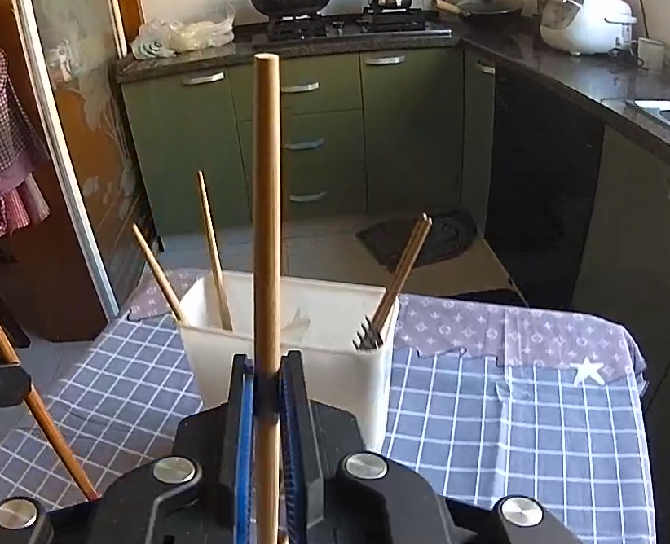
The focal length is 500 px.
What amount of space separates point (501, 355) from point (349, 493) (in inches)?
17.64

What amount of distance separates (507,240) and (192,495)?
169.6 cm

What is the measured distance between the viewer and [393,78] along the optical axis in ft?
5.68

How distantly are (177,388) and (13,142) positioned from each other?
1045 mm

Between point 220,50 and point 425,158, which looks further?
point 425,158

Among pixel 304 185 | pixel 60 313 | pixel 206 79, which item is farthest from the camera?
pixel 304 185

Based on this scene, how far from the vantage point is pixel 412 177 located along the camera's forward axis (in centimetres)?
199.2

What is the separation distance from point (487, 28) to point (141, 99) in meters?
1.38

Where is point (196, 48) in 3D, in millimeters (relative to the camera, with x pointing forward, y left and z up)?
(1771, 520, 876)

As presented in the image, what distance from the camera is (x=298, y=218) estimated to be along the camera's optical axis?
203.7cm

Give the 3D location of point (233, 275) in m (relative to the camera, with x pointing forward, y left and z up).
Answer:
(0.362, 0.074, -0.003)

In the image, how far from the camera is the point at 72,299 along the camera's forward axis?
4.822 feet

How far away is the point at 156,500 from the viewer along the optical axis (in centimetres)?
7.1

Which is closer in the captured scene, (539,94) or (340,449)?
(340,449)

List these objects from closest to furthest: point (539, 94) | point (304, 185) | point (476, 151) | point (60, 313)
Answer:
point (539, 94) < point (60, 313) < point (476, 151) < point (304, 185)

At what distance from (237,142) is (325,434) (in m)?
1.82

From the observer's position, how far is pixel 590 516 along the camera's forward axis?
33.2 centimetres

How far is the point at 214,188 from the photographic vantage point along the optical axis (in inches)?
75.23

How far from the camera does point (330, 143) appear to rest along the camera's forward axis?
73.17 inches

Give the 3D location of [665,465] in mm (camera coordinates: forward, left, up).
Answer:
(816, -697, -396)

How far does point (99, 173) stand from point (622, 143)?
147.6 centimetres

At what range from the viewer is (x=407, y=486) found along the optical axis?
0.08 metres

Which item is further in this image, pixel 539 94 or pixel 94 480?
pixel 539 94
